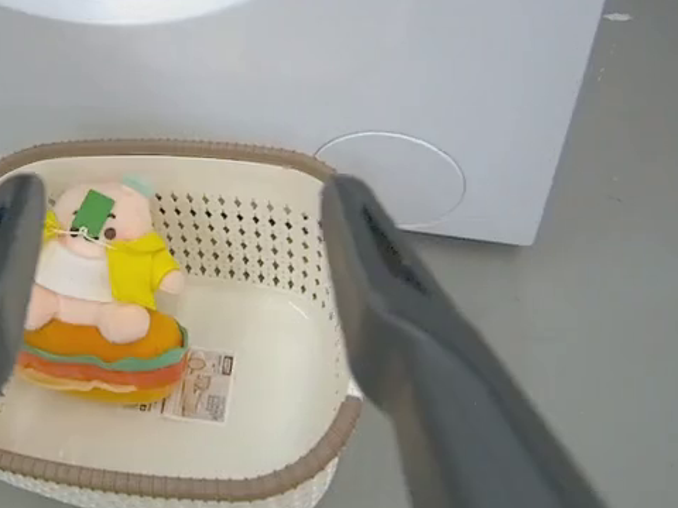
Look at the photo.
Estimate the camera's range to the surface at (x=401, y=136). 50.7 centimetres
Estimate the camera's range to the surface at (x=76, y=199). 48.3 centimetres
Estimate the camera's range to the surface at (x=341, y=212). 10.8 centimetres
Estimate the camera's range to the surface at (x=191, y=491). 36.3 centimetres
